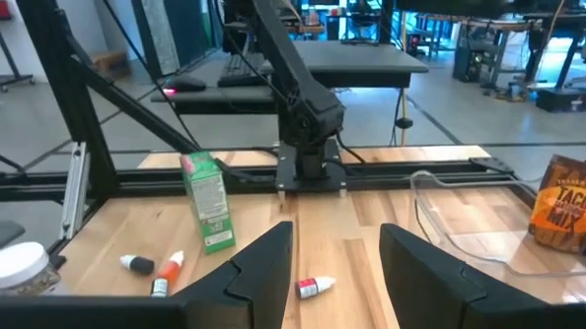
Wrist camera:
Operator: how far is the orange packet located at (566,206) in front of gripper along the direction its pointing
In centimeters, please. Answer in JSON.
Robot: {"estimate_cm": 28.0}
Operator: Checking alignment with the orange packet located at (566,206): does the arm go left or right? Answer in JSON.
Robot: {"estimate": "right"}
